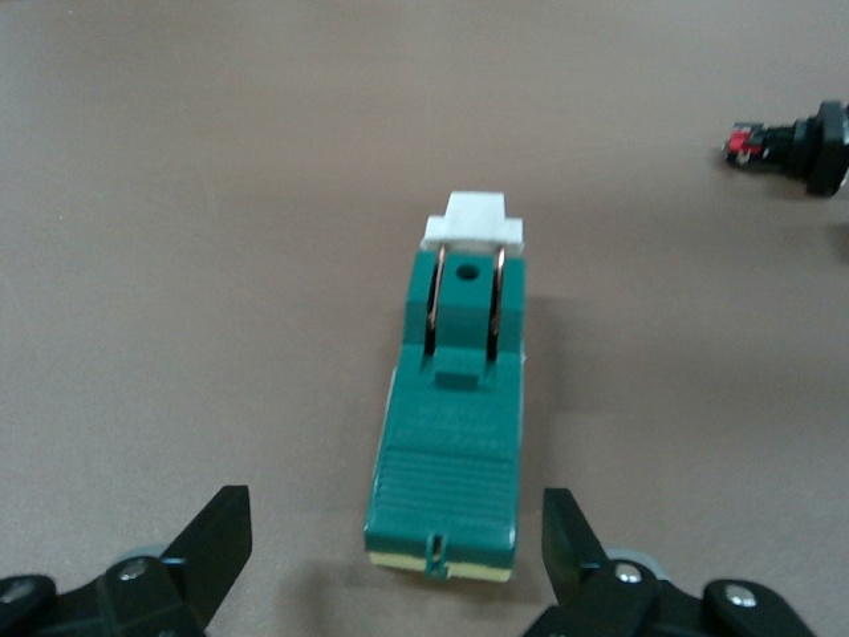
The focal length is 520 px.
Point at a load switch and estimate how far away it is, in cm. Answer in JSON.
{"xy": [458, 425], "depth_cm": 16.2}
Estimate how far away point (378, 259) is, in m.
0.261
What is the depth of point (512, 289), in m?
0.179
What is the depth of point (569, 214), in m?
0.283
